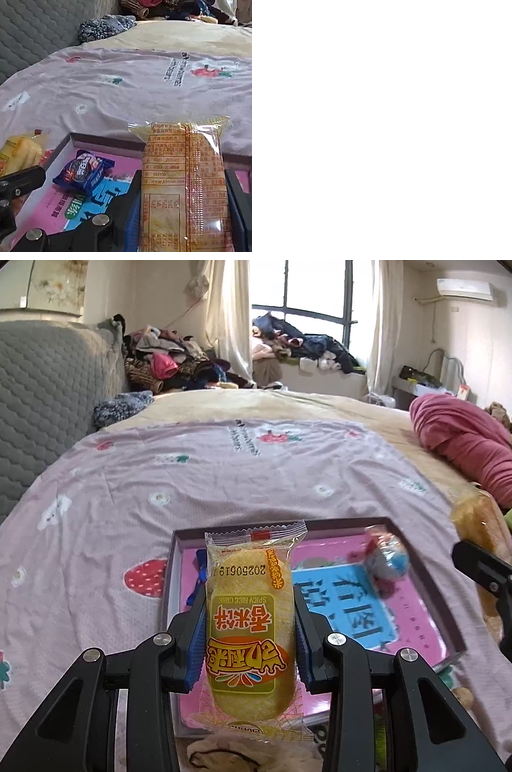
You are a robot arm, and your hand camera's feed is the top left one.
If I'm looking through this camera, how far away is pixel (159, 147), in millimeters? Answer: 108
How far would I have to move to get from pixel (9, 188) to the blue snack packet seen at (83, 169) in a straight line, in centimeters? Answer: 18.1
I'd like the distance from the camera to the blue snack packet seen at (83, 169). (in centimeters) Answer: 32.1
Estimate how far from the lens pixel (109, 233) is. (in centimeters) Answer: 7.7
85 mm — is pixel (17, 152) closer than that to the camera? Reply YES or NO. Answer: NO
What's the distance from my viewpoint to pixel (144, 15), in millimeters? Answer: 1529
